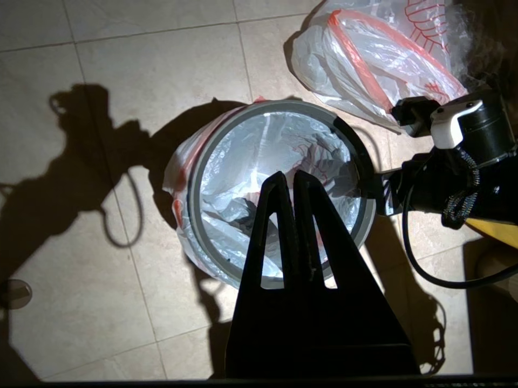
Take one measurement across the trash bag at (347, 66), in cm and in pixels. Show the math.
Actual size ≈ 29.1 cm
Edges: (292, 66), (451, 66)
Apparent size = 451 − 292 = 159 px
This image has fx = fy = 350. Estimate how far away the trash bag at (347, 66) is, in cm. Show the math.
Distance from the camera = focal length × actual size / apparent size = 350 × 29.1 / 159 = 64.1 cm
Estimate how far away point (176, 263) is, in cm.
71.9
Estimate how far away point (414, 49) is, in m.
0.623
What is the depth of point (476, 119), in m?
0.270
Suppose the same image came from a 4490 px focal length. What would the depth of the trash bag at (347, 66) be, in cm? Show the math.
Distance from the camera = focal length × actual size / apparent size = 4490 × 29.1 / 159 = 821.8 cm
